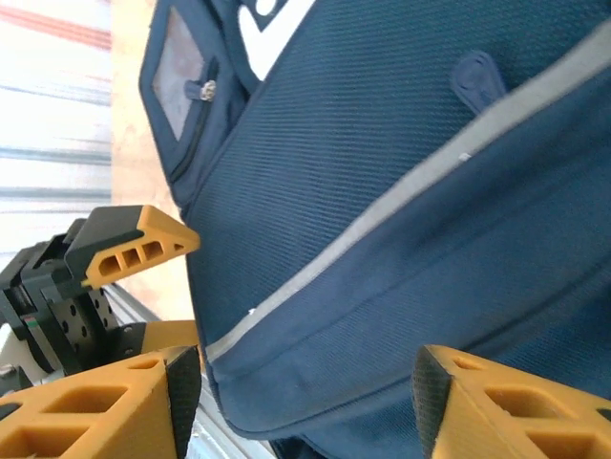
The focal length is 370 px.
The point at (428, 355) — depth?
8.5 cm
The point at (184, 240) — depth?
20.5 cm
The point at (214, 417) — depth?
43.0 cm
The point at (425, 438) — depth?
8.7 cm
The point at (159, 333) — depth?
24.9 cm
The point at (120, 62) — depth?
62.2 cm
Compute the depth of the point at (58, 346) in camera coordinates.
18.6 cm
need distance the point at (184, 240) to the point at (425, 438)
15.8 cm
